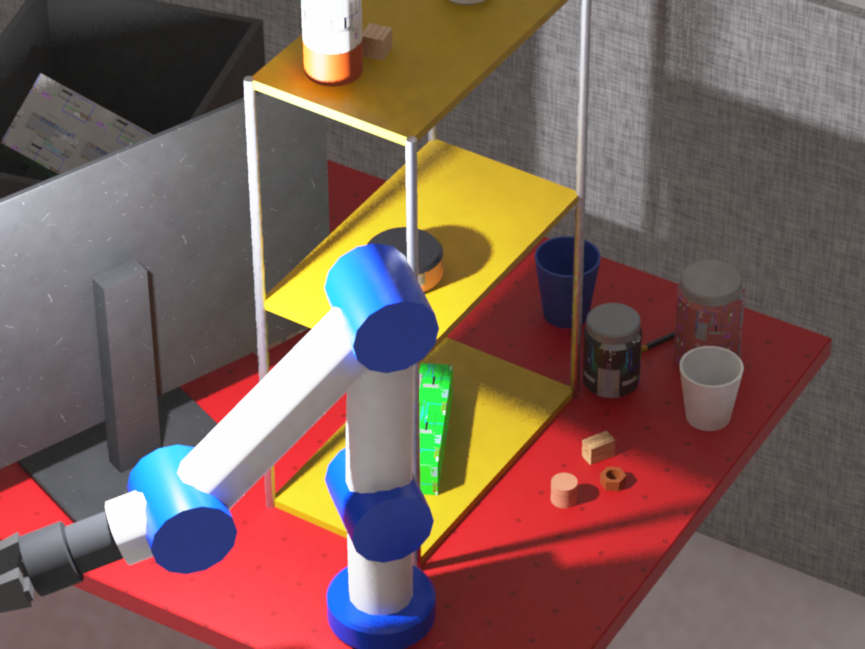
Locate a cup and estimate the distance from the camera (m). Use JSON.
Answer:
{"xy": [561, 278], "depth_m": 3.801}

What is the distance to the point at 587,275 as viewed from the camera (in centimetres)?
380.5

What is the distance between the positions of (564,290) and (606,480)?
28.7 cm

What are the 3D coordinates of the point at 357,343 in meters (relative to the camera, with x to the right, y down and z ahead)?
(-0.074, 0.019, 3.166)

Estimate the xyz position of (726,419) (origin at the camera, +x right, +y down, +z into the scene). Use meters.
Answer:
(0.341, 0.110, 3.715)

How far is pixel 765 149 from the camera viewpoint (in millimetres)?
4098

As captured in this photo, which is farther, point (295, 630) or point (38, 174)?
point (38, 174)

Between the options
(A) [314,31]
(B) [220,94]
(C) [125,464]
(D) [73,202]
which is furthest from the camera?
(B) [220,94]

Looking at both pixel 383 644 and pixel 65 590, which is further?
pixel 65 590

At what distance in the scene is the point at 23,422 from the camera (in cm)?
355.2

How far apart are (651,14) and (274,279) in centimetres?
69.4

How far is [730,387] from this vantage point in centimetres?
367.1

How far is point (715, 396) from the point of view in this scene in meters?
3.67

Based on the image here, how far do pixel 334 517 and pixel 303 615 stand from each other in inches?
5.85

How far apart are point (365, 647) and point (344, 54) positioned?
65.8cm

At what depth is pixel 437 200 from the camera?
11.703 ft

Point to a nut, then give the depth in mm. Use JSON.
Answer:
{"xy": [613, 474], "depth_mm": 3653}

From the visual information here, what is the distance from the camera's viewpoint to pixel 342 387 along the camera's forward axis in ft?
10.52

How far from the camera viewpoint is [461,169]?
11.848ft
